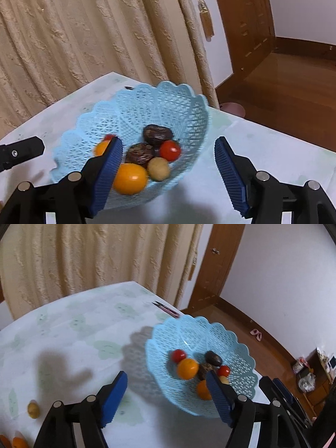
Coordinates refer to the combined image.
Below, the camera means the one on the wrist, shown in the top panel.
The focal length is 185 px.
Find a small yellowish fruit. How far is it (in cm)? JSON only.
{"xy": [158, 168], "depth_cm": 19.1}
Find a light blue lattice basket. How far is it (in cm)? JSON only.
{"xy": [139, 105], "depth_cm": 30.5}
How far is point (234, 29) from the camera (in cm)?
145.8
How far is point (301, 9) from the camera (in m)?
1.51
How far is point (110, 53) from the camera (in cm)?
84.1
